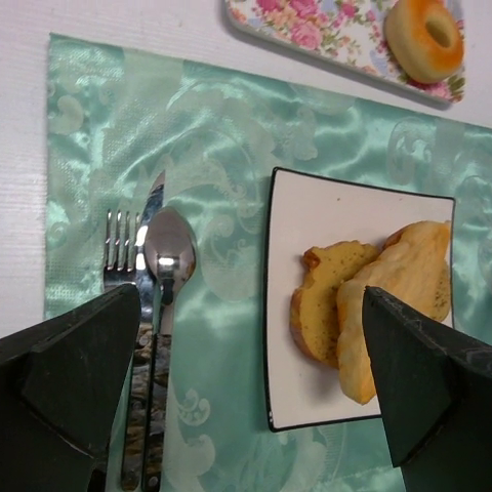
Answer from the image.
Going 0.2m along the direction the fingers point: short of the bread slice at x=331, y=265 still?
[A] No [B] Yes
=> [A]
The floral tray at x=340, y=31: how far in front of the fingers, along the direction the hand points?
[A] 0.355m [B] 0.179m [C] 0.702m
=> [A]
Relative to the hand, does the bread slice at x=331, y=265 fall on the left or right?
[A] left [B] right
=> [B]
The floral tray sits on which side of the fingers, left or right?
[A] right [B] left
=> [A]
